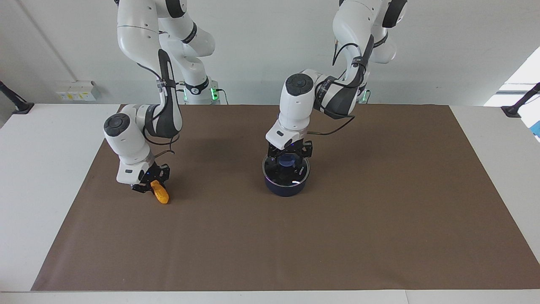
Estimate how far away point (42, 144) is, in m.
1.082
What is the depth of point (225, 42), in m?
1.659
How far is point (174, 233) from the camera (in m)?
0.877
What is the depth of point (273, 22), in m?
1.559
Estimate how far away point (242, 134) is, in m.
1.137
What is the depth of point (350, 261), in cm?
82.8
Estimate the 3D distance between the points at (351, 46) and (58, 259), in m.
1.108
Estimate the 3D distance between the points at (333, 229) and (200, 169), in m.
0.548
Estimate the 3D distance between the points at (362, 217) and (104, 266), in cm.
86.0
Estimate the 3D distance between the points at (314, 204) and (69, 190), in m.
0.912
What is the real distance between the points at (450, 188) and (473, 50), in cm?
129.7
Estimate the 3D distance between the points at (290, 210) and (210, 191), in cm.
30.6
